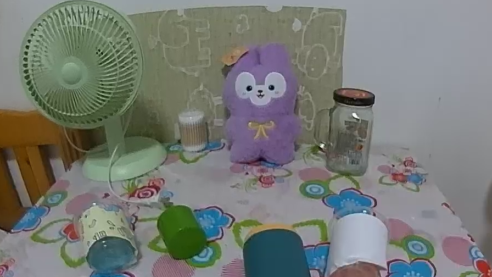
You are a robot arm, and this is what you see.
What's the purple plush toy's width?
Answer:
12.4cm.
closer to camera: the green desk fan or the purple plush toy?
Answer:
The green desk fan.
